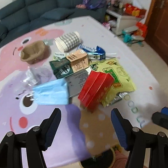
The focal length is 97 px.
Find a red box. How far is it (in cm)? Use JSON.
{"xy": [96, 88], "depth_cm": 19.7}
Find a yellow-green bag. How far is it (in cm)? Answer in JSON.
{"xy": [118, 80], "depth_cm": 25.1}
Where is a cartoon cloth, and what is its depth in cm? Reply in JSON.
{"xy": [11, 105], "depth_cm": 23.7}
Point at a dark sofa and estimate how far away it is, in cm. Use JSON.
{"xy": [47, 6], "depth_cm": 120.5}
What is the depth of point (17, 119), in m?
0.217
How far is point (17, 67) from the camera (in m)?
0.314
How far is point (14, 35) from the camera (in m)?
1.016
